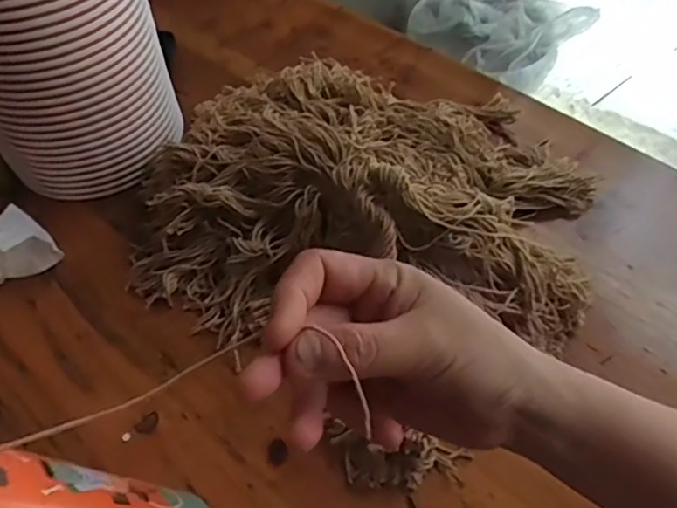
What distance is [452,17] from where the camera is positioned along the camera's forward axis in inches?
46.44

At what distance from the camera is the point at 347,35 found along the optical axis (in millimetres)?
691

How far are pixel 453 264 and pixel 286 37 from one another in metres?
0.395

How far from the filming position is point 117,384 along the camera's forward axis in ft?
1.419

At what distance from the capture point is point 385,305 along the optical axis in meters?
0.252

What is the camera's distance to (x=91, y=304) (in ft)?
1.567

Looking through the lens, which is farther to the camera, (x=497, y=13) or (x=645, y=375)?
(x=497, y=13)

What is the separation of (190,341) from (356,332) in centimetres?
25.5

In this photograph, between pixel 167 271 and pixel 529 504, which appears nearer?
pixel 529 504

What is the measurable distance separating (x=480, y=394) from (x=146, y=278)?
32.3 centimetres

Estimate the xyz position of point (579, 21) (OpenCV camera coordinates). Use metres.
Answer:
(0.455, -0.440, 1.166)

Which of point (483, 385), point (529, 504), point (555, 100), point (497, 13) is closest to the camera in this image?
point (483, 385)

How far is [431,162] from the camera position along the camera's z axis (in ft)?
1.593

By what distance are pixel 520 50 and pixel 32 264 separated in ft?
3.171

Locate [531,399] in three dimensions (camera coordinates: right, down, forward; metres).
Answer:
(0.079, 0.060, 0.250)

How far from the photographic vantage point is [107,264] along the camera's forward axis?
0.499 m

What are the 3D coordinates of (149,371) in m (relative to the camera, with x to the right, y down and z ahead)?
(-0.138, 0.086, 0.443)

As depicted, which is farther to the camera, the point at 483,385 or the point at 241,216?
the point at 241,216

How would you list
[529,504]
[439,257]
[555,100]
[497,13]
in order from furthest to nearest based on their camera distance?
1. [555,100]
2. [497,13]
3. [439,257]
4. [529,504]

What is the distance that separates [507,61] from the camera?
116.4 cm

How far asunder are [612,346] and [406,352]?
272 millimetres

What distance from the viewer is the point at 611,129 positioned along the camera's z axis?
162.8cm

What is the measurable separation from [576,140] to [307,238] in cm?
27.6
